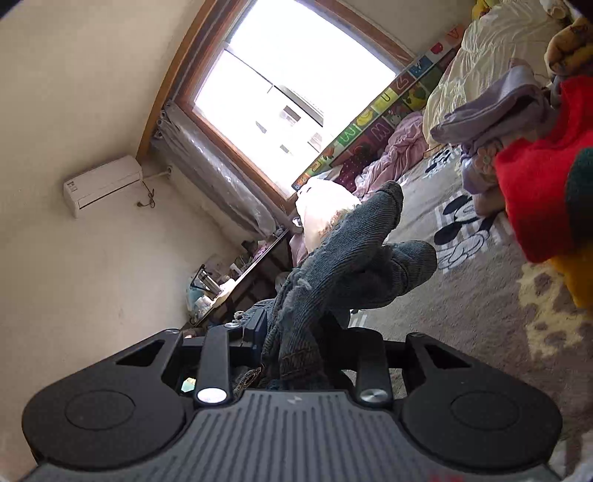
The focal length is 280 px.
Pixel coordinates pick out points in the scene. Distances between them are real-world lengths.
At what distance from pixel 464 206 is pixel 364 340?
480 millimetres

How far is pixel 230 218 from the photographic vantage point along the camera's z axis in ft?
8.108

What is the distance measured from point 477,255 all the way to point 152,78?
2.499 metres

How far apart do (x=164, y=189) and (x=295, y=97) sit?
5.176 ft

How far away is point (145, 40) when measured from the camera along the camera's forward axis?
1344 mm

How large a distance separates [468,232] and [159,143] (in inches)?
108.40

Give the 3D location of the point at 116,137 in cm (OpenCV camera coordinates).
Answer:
(-161.9, -103.5, 200.8)

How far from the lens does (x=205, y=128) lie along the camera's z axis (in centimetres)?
213.6

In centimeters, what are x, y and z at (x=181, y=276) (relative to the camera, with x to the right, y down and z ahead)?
(-93.9, 21.8, 218.1)

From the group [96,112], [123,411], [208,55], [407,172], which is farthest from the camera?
[208,55]

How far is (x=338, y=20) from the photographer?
133.3 centimetres

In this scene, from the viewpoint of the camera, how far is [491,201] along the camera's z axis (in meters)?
0.328

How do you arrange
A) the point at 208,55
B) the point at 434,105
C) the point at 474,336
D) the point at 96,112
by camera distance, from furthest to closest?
1. the point at 208,55
2. the point at 96,112
3. the point at 434,105
4. the point at 474,336

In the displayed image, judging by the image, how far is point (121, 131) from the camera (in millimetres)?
1994

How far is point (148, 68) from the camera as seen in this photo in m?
1.631

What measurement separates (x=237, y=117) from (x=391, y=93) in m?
1.246

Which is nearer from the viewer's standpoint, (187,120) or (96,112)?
(96,112)

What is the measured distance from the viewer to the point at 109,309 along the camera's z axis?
1.688m

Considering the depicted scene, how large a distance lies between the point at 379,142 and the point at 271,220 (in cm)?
104.9

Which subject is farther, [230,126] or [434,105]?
[230,126]

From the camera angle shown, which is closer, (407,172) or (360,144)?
(407,172)

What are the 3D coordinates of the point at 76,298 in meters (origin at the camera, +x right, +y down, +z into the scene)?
(-1.590, 0.355, 1.551)

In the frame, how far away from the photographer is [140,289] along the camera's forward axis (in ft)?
6.284
